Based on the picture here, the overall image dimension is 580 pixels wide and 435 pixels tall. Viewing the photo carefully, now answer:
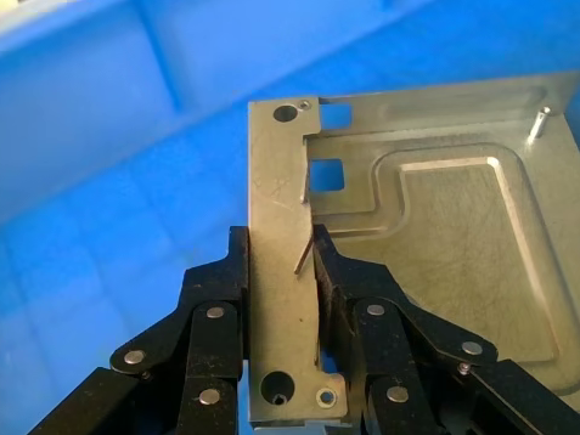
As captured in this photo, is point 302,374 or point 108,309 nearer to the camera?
point 302,374

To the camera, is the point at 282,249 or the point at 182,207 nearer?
the point at 282,249

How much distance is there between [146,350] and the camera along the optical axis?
11.0cm

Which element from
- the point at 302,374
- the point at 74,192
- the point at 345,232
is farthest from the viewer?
the point at 74,192

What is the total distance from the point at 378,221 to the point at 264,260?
60 millimetres

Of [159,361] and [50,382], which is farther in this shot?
[50,382]

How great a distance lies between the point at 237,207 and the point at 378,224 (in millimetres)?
82

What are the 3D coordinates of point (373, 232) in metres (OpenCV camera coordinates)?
(0.031, 0.006, 0.204)

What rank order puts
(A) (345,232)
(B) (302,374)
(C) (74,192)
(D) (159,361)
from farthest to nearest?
(C) (74,192) → (A) (345,232) → (B) (302,374) → (D) (159,361)

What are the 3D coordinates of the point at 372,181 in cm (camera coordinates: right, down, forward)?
(3.3, -1.4, 21.6)

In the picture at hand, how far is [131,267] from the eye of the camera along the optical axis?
0.812ft

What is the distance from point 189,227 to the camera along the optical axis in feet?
0.85

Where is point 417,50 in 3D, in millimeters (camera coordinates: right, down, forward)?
(74, -97, 318)

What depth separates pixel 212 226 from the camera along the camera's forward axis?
0.842 feet

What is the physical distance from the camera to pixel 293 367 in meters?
0.14

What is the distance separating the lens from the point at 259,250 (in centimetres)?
16.8

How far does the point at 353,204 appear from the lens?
210 mm

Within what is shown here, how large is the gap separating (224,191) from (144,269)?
57mm

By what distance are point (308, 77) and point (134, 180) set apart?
4.63 inches

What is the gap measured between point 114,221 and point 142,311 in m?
0.06

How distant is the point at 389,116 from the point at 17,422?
0.657 ft

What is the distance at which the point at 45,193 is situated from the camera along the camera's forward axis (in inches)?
11.00

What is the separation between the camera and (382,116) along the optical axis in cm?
22.1
